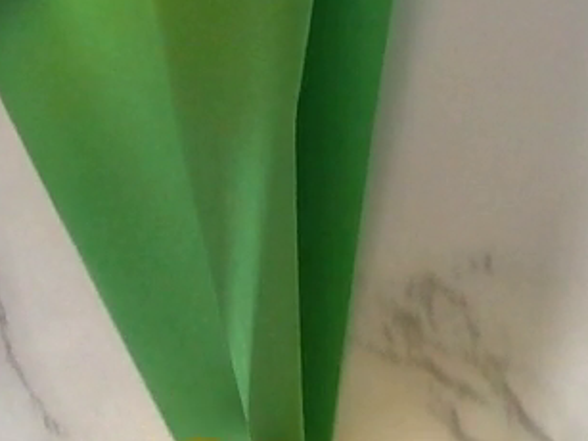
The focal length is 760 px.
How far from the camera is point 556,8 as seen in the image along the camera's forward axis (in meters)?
0.073

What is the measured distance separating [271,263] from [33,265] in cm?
4.7

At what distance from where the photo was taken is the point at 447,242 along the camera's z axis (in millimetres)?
82

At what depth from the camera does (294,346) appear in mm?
91

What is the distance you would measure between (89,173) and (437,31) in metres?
0.054

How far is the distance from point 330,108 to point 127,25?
0.103ft

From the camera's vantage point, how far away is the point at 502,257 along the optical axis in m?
0.079

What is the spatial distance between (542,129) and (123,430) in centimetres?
7.3

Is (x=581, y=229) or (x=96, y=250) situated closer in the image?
(x=581, y=229)

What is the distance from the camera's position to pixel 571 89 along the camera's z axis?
7.4cm

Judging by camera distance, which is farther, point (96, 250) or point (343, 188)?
point (96, 250)

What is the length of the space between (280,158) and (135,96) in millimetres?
24

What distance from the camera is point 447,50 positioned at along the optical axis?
79 mm

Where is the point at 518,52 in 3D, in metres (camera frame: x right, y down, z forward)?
(0.022, -0.017, 0.075)

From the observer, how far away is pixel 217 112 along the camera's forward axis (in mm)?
92

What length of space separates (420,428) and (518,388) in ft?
0.041

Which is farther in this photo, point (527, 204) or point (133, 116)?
point (133, 116)

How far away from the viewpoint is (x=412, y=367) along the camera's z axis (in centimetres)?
8.6

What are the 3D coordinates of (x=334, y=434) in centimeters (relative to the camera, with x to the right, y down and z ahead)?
(0.5, 2.6, 9.3)

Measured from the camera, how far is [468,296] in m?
0.082

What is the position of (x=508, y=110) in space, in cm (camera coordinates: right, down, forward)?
(2.1, -1.1, 7.7)
